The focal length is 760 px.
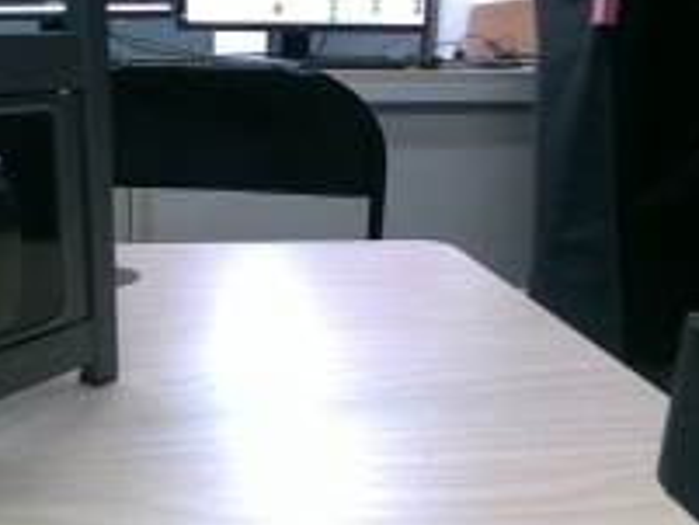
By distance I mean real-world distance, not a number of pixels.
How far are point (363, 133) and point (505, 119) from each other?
32.97 inches

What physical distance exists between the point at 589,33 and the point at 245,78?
2.186ft

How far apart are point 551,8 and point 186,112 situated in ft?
2.493

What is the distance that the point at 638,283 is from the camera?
1.380m

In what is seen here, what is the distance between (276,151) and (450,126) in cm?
82.5

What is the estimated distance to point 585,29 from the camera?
4.389 feet

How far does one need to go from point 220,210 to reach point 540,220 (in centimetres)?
58.3

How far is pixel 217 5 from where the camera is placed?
5.832ft

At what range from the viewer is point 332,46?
1.935 m

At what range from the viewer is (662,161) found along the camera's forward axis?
4.459 feet

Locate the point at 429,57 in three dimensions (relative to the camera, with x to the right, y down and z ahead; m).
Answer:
(0.177, -0.480, 1.847)

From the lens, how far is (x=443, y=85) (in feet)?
5.467

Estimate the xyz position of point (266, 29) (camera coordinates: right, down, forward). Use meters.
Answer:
(-0.205, -0.555, 1.817)

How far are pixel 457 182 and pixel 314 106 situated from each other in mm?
836

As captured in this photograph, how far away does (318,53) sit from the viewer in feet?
6.283

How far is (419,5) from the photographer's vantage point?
1.846m

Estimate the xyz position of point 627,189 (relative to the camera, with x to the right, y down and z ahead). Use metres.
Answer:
(0.453, -0.120, 1.354)

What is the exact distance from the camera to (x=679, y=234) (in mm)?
1368
